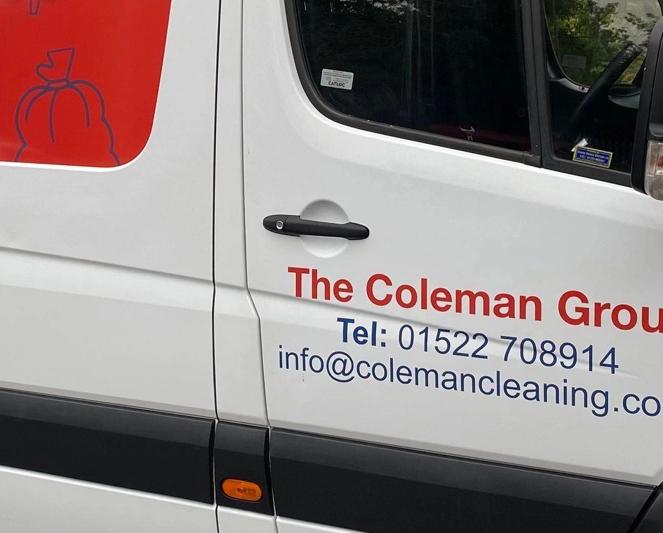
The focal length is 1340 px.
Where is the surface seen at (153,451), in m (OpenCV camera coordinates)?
(-0.44, 0.46, 3.33)

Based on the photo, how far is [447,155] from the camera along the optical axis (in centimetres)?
292

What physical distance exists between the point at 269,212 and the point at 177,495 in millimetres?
768

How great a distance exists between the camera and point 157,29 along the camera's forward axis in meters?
3.20

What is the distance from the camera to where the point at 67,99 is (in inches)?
131

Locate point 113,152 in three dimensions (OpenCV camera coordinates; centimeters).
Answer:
(-54, -28, 327)

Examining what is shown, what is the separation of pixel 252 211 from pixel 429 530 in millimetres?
824

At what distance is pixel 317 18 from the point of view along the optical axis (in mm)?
3065

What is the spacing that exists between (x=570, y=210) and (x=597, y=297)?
0.19 metres

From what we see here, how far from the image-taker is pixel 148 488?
3368 millimetres

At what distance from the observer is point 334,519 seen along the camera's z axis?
3.18 metres

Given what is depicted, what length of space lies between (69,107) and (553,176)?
4.07 feet

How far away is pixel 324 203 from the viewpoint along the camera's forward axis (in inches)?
120

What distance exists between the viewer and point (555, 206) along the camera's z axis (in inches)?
111

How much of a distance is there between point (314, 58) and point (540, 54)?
0.53 metres

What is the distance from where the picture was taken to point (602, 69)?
2811 millimetres

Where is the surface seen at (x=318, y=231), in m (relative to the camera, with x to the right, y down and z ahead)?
(-0.03, -0.08, 3.04)
